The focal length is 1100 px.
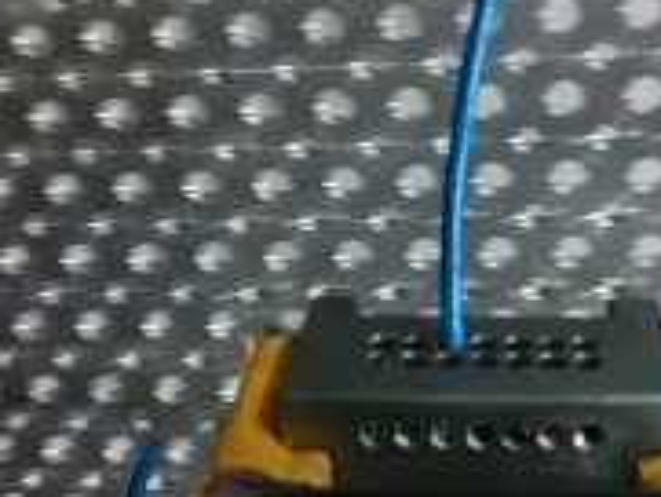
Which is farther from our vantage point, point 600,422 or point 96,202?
point 96,202

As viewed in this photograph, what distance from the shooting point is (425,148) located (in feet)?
0.943

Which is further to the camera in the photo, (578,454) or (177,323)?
(177,323)

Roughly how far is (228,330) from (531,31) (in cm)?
12.0

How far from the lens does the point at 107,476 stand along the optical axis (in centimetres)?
34.4

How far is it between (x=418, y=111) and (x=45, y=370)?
139 millimetres

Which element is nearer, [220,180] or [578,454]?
[578,454]

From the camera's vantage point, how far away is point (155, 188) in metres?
0.313

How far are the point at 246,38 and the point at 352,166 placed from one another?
1.64 inches

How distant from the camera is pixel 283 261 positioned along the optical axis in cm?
30.8

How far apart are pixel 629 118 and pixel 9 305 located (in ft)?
0.610

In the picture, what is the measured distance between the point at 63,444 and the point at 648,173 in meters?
0.193

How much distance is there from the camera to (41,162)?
320 mm

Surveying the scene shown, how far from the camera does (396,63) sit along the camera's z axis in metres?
0.284

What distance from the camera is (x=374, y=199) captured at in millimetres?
295

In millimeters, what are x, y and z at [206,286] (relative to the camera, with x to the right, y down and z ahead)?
(-34, 11, 317)

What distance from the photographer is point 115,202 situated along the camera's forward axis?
1.041 feet

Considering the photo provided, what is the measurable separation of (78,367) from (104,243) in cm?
4.1

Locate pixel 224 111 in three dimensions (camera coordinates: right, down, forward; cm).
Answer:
(-2.7, -3.6, 30.1)

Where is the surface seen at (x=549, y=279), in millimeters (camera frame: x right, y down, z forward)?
(58, 8, 288)

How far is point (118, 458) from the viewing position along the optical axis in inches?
13.45
